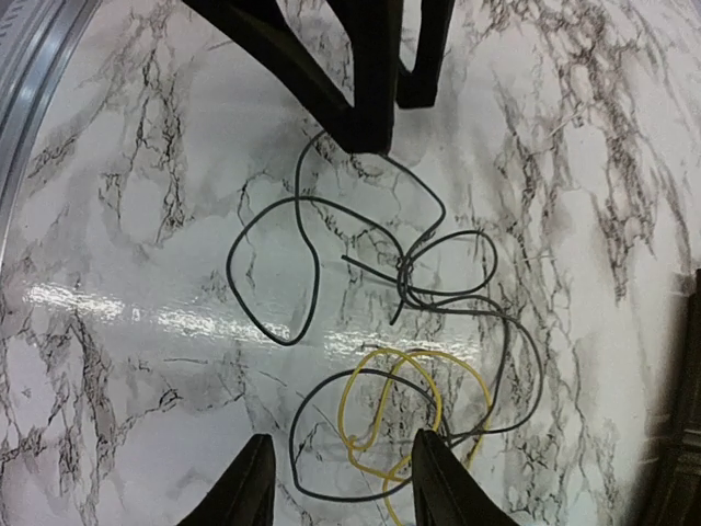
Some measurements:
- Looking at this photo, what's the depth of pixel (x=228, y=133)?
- Approximately 7.5 inches
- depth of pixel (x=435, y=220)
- Approximately 7.5 inches
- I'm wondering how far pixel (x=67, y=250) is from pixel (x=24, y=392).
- Approximately 3.5 inches
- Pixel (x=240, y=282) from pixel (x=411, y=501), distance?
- Approximately 5.6 inches
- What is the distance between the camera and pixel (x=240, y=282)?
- Approximately 7.0 inches
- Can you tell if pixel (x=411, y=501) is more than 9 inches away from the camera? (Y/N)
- N
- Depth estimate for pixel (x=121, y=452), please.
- Approximately 6.1 inches
